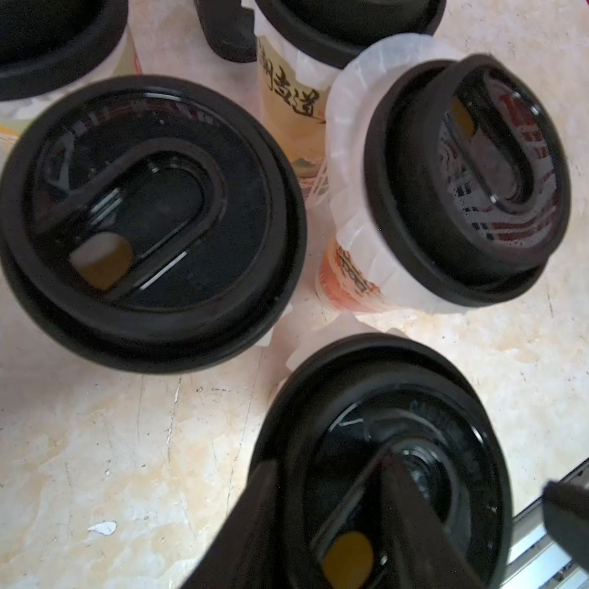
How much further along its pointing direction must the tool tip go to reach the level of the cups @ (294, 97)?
The cups @ (294, 97): 12.1 centimeters.
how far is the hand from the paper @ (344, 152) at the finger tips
10.4 centimeters.
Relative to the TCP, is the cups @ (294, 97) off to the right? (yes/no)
no
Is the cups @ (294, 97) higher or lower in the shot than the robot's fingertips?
In the shot, the cups @ (294, 97) appears higher than the robot's fingertips.
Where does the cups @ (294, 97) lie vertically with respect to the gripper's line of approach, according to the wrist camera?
9.4 centimeters up in the tool frame.
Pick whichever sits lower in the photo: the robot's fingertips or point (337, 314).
The robot's fingertips are lower in the photo.
